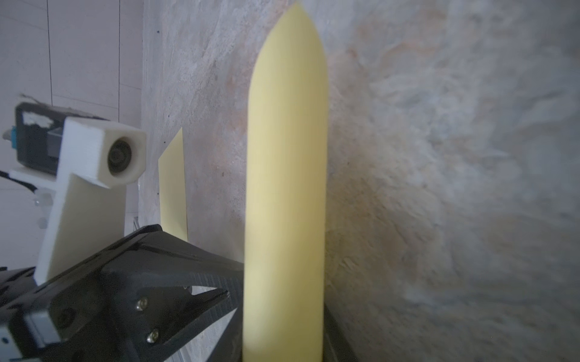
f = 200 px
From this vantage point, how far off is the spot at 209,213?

197 mm

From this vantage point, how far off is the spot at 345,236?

88 mm

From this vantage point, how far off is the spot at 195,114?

225 mm

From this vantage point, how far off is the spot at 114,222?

136 mm

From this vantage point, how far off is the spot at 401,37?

71 mm

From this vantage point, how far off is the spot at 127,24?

545 mm

